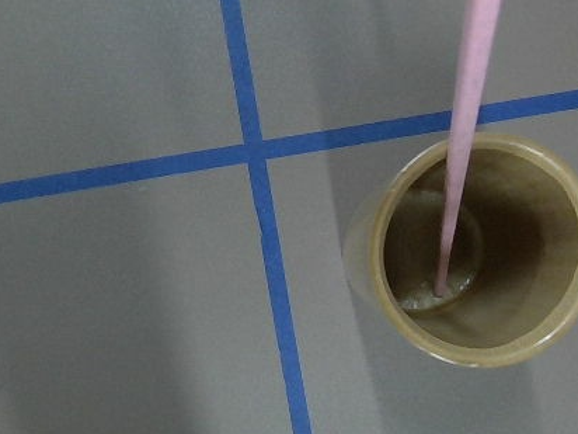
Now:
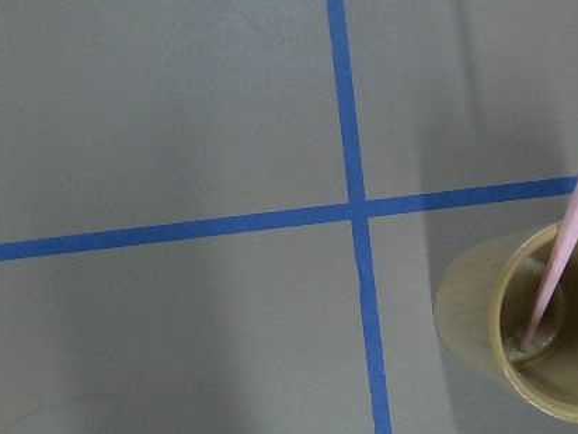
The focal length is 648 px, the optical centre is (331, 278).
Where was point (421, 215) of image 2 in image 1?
[324, 154]
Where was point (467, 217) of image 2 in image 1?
[375, 154]
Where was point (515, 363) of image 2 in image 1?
[426, 309]
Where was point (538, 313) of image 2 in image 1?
[444, 254]
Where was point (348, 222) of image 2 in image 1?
[245, 166]
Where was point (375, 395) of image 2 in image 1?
[284, 352]
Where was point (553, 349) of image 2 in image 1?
[471, 291]
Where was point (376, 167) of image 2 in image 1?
[272, 103]
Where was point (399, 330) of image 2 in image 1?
[306, 281]
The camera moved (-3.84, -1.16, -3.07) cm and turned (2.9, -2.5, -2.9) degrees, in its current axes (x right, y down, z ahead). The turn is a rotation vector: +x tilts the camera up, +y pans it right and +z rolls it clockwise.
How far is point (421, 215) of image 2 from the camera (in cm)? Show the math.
Same point in image 1: (324, 154)
Lens distortion: small
Corrected for the turn = (324, 154) rotated by (-2.9, 2.5, 2.9) degrees = (358, 188)
Disparity in x = 358 - 421 = -63 px
Pixels from centre = 358 - 331 = 27 px
Depth = (focal length * move right - pixels from centre * move ahead) / disparity = (648 * (-3.84) - 27 * (-3.07)) / (-63) = (-2488.32 - (-82.89)) / (-63) = -2405.43 / (-63) = 38.2 cm
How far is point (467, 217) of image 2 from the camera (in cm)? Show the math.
Same point in image 1: (375, 154)
Lens distortion: small
Corrected for the turn = (375, 154) rotated by (-2.9, 2.5, 2.9) degrees = (408, 190)
Disparity in x = 408 - 467 = -59 px
Pixels from centre = 408 - 331 = 77 px
Depth = (focal length * move right - pixels from centre * move ahead) / disparity = (648 * (-3.84) - 77 * (-3.07)) / (-59) = (-2488.32 - (-236.39)) / (-59) = -2251.93 / (-59) = 38.2 cm
